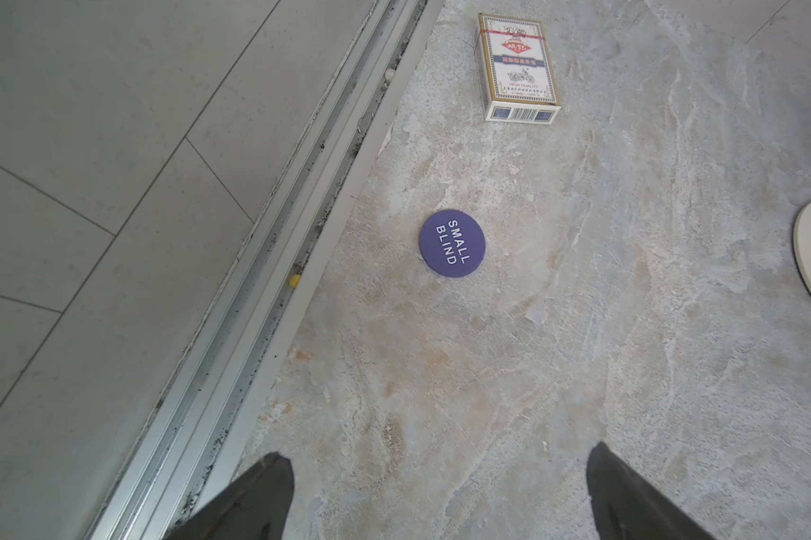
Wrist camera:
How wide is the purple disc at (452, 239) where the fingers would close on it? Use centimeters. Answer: 4.6 cm
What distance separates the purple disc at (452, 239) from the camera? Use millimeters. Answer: I'd say 221 mm.
